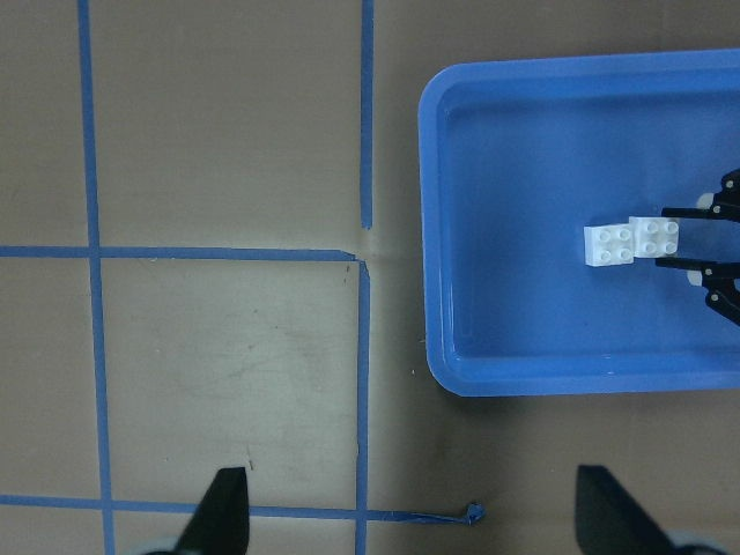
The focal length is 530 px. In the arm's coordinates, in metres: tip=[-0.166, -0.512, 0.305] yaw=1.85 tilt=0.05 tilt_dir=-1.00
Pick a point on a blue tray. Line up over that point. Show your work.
Blue tray: at (540, 149)
Spot straight below the gripper: (404, 302)
Gap right in the picture ~ 0.114 m
Gap up in the picture ~ 0.129 m
Picture right, in the arm's axes = (cos(yaw), sin(yaw)) = (cos(1.85), sin(1.85)) = (-0.276, 0.961)
Picture up, in the arm's axes = (-sin(yaw), cos(yaw)) = (-0.961, -0.276)
Move = gap right * picture right + gap up * picture up = 0.114 * (-0.276, 0.961) + 0.129 * (-0.961, -0.276) = (-0.155, 0.074) m
Target = tip + move = (-0.166, -0.512) + (-0.155, 0.074) = (-0.321, -0.438) m
Length of the move = sqrt((-0.155)**2 + 0.074**2) = 0.172 m
Lined up to begin with (within 0.02 m)? 0.172 >= 0.02, so no
